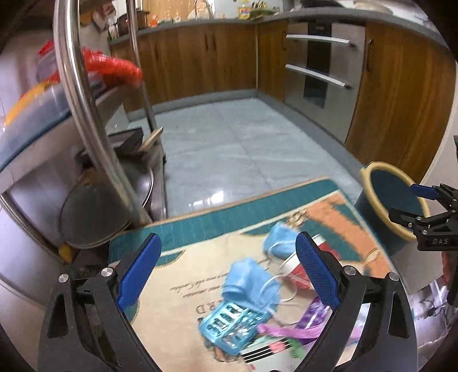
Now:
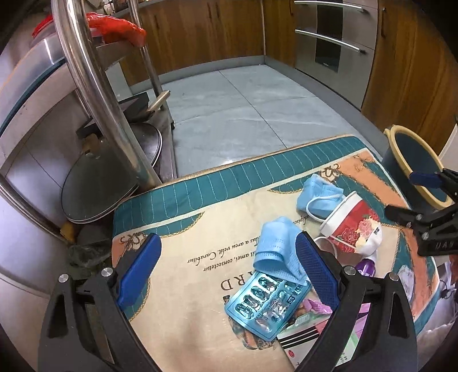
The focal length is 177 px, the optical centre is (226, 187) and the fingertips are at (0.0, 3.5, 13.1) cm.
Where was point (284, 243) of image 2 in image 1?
[246, 279]
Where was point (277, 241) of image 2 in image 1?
[241, 278]
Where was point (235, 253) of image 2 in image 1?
[208, 284]
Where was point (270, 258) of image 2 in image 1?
[234, 291]
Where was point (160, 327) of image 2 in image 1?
[147, 339]
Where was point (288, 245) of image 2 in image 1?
[250, 281]
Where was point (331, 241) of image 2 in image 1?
[289, 279]
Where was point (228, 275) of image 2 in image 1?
[202, 301]
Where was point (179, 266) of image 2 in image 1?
[163, 292]
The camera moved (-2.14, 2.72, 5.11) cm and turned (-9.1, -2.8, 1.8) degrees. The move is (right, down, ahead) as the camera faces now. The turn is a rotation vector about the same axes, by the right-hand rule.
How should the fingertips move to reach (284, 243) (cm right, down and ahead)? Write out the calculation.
Same point in image 1: (246, 279)
Lens distortion: too large to triangulate
Depth ≈ 17.1 cm
Right of the camera ≈ 6.0 cm
Down from the camera ≈ 5.8 cm
Offset = (right, down, depth) - fingertips = (6.0, 5.8, 17.1) - (0.0, 3.5, 13.1) = (6.0, 2.3, 4.0) cm
Between the fingers? no
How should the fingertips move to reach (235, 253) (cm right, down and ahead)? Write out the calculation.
Same point in image 1: (208, 284)
Lens distortion: too large to triangulate
Depth ≈ 20.5 cm
Right of the camera ≈ 1.1 cm
Down from the camera ≈ 8.0 cm
Offset = (right, down, depth) - fingertips = (1.1, 8.0, 20.5) - (0.0, 3.5, 13.1) = (1.1, 4.5, 7.4) cm
Between the fingers? no
